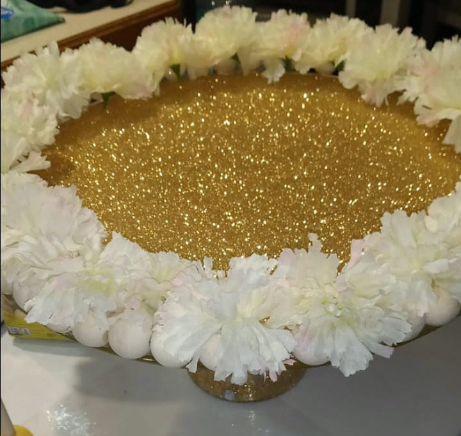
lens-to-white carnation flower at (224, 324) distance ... 47 cm
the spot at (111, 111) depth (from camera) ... 65 cm
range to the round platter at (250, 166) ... 62 cm
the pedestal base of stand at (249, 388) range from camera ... 61 cm
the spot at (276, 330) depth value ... 47 cm
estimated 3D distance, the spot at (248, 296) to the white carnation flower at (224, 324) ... 2 cm
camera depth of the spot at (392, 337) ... 47 cm
